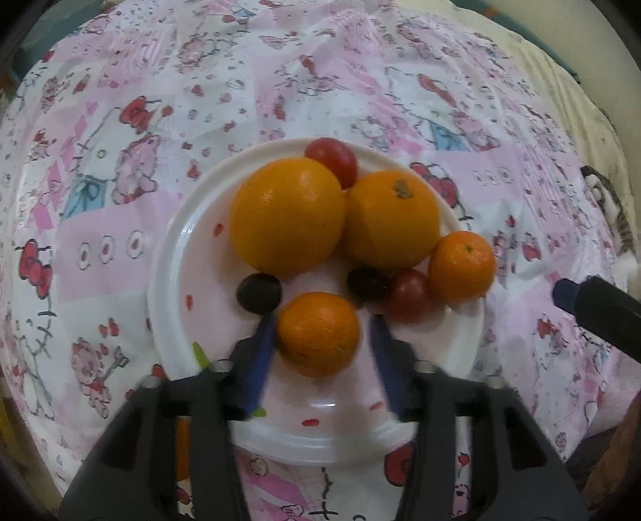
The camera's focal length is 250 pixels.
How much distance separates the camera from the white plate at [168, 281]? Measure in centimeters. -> Depth: 11 centimeters.
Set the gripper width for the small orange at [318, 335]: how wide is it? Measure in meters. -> Around 0.04 meters across.
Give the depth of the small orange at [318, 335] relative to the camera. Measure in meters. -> Looks like 0.10 meters.
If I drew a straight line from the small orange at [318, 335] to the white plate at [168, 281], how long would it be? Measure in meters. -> Roughly 0.08 meters.
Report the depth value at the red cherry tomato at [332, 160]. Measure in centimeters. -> 13 centimeters.
